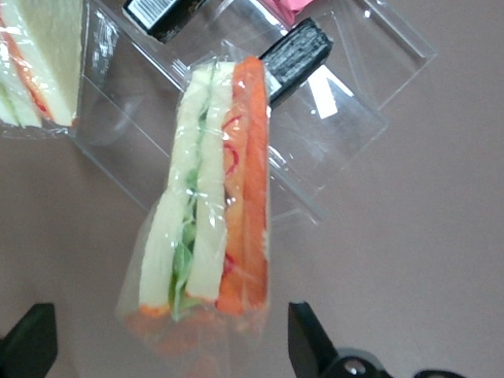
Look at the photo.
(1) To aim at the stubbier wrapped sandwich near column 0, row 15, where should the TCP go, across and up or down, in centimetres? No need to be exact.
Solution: left 9 centimetres; up 12 centimetres
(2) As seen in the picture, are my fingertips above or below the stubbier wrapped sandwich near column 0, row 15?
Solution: below
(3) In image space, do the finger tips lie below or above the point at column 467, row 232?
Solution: below
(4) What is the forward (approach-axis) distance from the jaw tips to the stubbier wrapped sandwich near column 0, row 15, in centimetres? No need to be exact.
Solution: 5 centimetres
